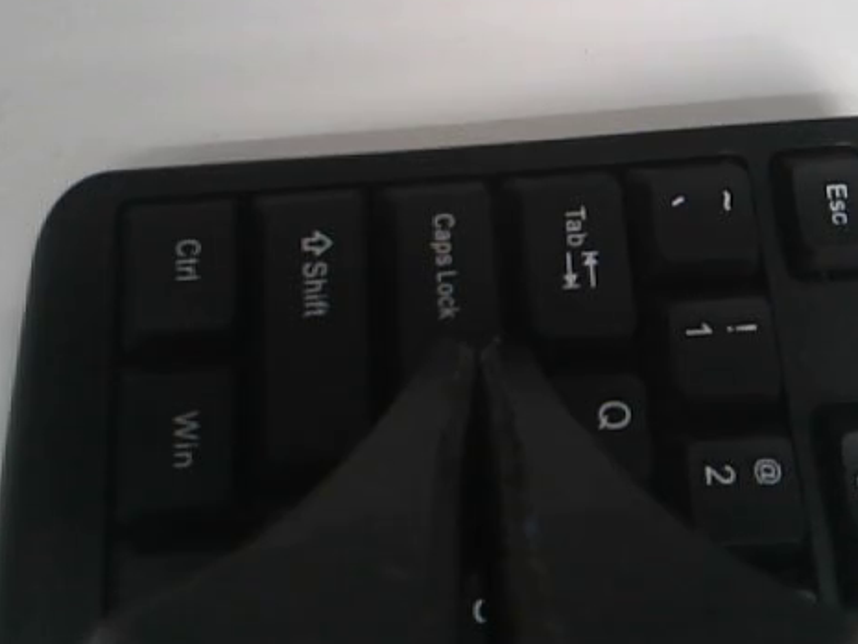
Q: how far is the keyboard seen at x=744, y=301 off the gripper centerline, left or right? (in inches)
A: I'd say 1.5 inches to the right.
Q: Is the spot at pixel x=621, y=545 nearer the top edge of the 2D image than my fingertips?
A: No.
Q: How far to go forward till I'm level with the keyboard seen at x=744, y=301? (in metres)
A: Roughly 0.013 metres ahead of the tips.
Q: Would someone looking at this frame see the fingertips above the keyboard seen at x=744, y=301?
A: No.
